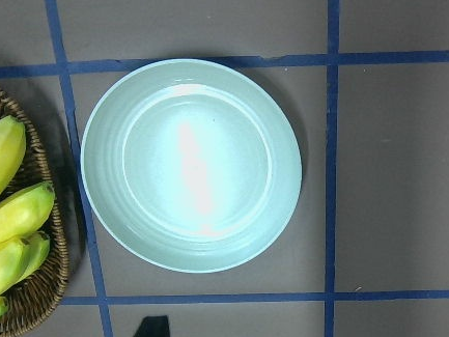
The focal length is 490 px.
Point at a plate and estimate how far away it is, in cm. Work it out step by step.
Location: (193, 171)
Endpoints: (81, 165), (301, 165)
Size in the image = 301 - 81 = 220 px
Actual size: about 19.5 cm
Depth = focal length * actual size / size in the image = 490 * 19.5 / 220 = 43.4 cm
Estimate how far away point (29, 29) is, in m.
0.42
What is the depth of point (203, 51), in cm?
42.1
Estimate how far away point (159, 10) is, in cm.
41.0
